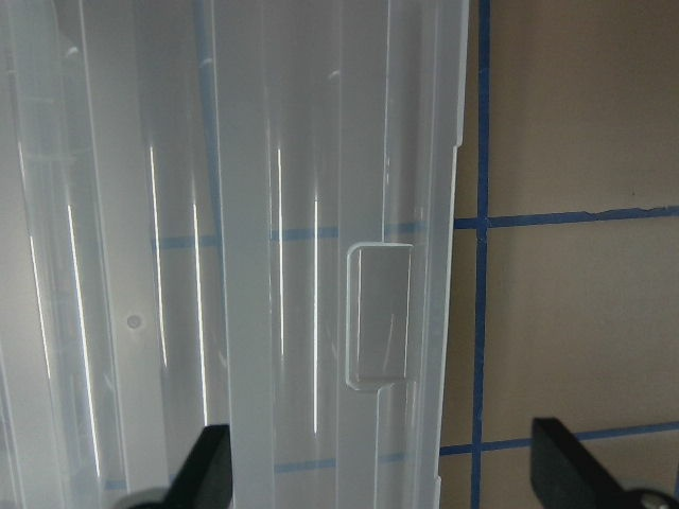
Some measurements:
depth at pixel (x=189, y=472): 0.12m
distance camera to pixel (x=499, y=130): 0.45m
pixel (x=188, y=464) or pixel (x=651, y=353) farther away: pixel (x=651, y=353)
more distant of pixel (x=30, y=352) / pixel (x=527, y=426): pixel (x=527, y=426)
